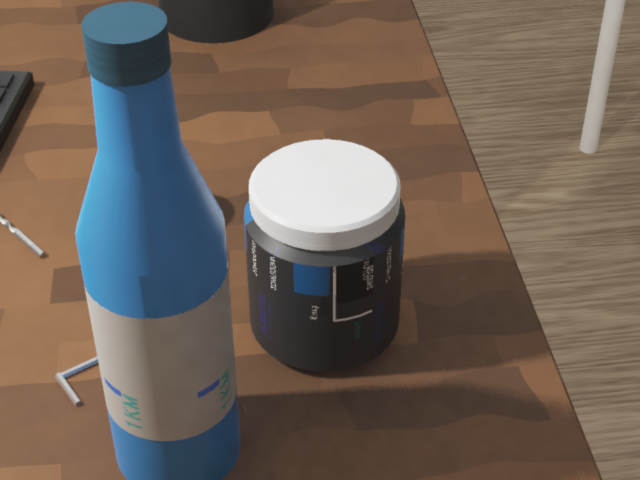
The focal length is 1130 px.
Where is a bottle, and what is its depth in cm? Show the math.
Location: (154, 263)
Endpoints: (78, 248), (225, 236)
Apparent size = √((225 - 78)² + (248 - 236)²) = 147 px
Physical size ≈ 5.8 cm
Depth = focal length · physical size / apparent size = 1130 · 5.8 / 147 = 44.6 cm
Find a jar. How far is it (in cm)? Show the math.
Location: (324, 254)
Endpoints: (324, 140), (324, 370)
Apparent size = 370 - 140 = 230 px
Physical size ≈ 11.7 cm
Depth = focal length · physical size / apparent size = 1130 · 11.7 / 230 = 57.5 cm
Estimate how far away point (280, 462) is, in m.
0.54
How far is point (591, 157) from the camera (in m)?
1.84
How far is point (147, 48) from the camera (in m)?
0.39
